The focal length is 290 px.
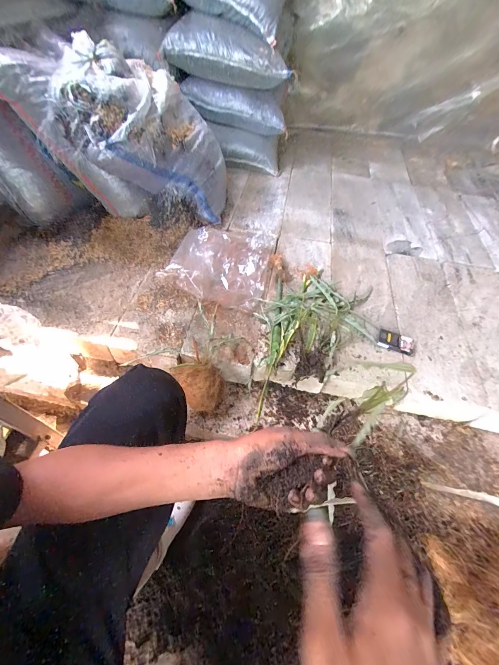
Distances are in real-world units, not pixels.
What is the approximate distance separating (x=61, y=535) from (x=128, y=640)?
334 mm

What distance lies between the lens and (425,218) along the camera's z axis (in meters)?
1.318

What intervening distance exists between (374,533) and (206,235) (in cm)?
100.8

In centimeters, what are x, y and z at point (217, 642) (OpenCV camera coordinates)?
(-6.3, 59.6, 58.1)

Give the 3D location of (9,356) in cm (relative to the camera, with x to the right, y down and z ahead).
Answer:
(-68.9, 6.6, 82.9)

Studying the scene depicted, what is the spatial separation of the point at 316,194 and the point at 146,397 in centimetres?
133.2

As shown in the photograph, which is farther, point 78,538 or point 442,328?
point 442,328

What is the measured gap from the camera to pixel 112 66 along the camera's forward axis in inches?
30.34

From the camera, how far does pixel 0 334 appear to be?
600mm

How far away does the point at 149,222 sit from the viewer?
104.9 cm

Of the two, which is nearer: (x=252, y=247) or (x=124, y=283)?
(x=124, y=283)

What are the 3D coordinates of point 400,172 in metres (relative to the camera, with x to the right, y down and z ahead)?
(0.823, -0.879, 1.616)

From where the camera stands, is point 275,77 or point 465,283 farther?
point 275,77

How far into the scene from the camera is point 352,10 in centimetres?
152.9

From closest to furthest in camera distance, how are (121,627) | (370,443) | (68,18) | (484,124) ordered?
(121,627) → (370,443) → (68,18) → (484,124)

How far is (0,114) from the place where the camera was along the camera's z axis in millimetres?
813

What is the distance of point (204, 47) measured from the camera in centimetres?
115.9

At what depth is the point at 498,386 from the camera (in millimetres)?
809

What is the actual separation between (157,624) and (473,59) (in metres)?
2.662

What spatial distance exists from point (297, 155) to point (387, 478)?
1.702m

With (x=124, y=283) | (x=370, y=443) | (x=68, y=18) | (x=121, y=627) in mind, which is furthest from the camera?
(x=68, y=18)

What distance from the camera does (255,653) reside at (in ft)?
1.858

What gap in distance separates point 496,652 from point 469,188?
1.795 meters
